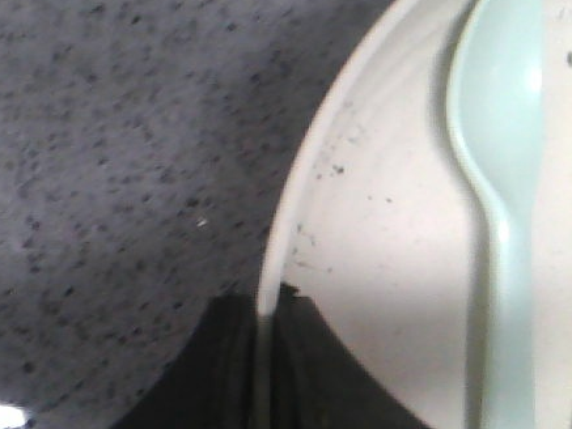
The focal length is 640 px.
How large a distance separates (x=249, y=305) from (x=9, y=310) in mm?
76

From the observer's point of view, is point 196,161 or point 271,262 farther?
point 196,161

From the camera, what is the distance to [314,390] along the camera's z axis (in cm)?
8.5

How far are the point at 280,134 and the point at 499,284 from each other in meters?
0.071

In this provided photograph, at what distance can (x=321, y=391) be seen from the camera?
0.085m

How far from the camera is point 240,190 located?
174 millimetres

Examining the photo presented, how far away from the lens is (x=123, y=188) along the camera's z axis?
0.166 meters

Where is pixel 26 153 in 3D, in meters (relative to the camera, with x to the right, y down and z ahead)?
(-0.066, -0.015, 0.160)

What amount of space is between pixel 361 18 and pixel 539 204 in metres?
0.072

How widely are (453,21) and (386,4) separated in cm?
3.3

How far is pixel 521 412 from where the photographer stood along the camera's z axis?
0.586ft

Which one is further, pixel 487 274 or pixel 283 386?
pixel 487 274

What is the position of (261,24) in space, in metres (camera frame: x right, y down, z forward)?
(-0.007, -0.053, 0.176)

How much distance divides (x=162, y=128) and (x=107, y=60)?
2.3cm

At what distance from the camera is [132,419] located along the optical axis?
0.257 ft

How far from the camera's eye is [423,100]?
16.2 cm

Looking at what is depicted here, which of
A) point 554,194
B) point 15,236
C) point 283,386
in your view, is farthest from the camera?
point 554,194

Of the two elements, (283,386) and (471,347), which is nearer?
(283,386)

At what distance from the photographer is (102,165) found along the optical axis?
0.541ft

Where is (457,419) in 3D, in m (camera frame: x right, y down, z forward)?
(0.045, 0.053, 0.173)

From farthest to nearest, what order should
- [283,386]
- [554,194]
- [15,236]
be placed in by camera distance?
[554,194] > [15,236] > [283,386]

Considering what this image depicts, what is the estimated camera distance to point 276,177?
0.580 ft

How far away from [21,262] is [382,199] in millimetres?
92
